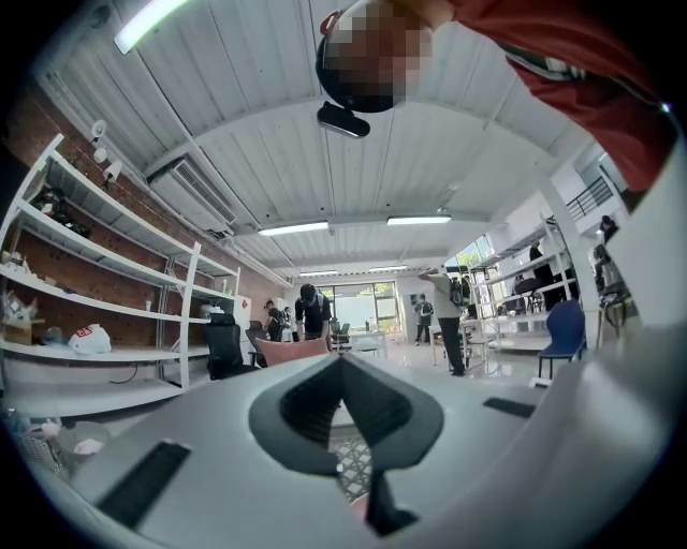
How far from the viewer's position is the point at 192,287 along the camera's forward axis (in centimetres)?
158.7

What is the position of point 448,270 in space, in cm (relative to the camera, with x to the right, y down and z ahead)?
(442.4, -16.6, 609.3)

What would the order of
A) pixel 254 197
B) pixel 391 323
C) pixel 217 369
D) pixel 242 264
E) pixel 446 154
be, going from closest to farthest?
pixel 217 369, pixel 446 154, pixel 254 197, pixel 242 264, pixel 391 323

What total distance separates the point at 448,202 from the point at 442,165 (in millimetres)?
759

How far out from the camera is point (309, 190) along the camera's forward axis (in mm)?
2234

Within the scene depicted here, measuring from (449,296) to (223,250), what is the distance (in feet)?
13.867

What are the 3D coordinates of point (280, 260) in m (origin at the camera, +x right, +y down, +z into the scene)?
(-1.840, -0.435, 4.584)

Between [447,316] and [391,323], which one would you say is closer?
[447,316]

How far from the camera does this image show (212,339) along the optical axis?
1.578m

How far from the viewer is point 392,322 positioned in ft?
16.700

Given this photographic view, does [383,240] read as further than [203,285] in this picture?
Yes

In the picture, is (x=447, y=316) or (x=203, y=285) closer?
(x=447, y=316)

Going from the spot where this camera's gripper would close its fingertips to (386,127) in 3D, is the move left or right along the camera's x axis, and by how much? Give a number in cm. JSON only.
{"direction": "right", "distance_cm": 47.2}

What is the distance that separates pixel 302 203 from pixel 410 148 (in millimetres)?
1783

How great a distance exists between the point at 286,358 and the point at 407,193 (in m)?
2.791

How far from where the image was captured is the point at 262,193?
2164 millimetres

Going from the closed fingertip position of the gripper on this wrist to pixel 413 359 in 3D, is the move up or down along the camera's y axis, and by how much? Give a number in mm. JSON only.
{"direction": "down", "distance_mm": 1870}

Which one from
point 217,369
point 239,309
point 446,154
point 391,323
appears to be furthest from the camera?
point 391,323

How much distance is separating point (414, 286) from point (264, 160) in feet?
17.130

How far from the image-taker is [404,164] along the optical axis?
6.082 ft

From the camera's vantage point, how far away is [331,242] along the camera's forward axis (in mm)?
3856

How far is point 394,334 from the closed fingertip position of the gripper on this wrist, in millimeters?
5506

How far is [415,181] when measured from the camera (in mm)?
2131

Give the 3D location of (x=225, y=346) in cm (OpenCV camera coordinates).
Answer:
(-149.3, 92.5, 169.7)

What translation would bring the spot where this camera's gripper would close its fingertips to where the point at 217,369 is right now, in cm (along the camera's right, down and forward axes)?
(-142.7, 102.2, 128.6)

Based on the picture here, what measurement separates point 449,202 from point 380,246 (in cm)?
201.4

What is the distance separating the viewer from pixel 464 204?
100.19 inches
